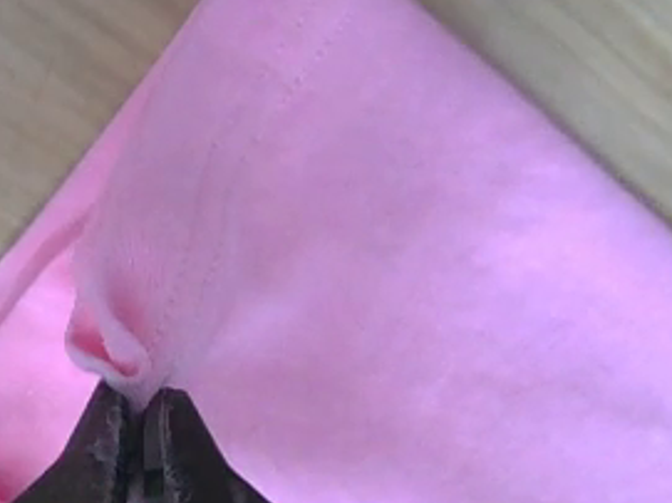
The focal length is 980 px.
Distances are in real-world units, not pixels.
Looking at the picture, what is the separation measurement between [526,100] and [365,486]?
9.2 centimetres

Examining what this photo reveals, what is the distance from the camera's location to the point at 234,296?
0.20 m

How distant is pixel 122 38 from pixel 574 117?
9.1 cm

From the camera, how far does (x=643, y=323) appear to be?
222mm

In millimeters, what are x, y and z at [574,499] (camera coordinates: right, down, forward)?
(54, 57, 234)

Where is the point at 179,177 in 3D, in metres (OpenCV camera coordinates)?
(-0.031, -0.015, 0.192)

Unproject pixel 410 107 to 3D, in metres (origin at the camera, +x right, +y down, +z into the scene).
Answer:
(0.014, -0.028, 0.198)

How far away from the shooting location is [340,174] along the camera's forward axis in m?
0.20

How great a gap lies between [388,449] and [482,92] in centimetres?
8.1

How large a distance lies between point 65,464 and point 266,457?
0.387ft

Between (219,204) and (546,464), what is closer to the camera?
(219,204)

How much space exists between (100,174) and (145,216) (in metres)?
0.01

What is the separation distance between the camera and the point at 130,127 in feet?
0.63

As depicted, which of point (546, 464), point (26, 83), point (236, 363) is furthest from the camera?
point (546, 464)

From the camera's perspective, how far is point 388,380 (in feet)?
0.71

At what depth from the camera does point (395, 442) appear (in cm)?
22.2

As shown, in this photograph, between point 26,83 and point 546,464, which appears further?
point 546,464

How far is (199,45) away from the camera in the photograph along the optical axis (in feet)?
0.62

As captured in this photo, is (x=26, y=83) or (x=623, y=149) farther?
(x=623, y=149)

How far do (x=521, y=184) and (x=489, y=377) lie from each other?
0.143 ft

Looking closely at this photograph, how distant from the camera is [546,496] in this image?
0.23m

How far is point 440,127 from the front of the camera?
0.658 feet

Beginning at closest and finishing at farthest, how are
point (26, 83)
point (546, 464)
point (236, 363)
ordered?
point (26, 83)
point (236, 363)
point (546, 464)
